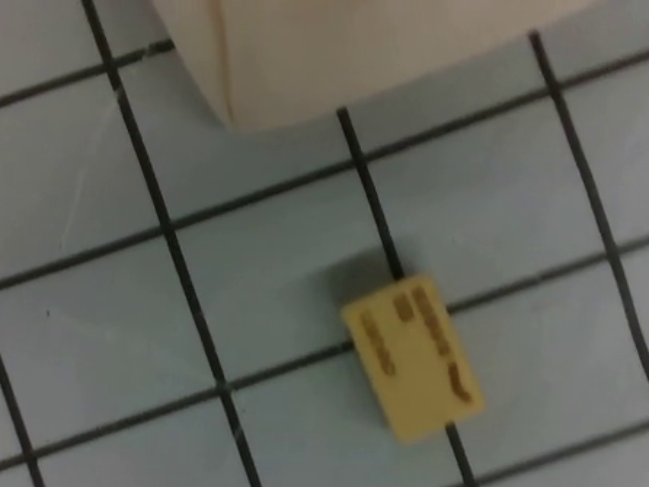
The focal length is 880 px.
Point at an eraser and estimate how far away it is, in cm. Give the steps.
Pixel: (413, 362)
Edges: (381, 289), (445, 427)
Apparent size = √((445 - 381)² + (427 - 289)²) = 152 px
Physical size ≈ 3.6 cm
Distance from the camera = focal length × physical size / apparent size = 880 × 3.6 / 152 = 20.8 cm
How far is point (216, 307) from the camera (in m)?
0.213
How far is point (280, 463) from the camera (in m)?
0.213
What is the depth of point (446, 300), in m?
0.212
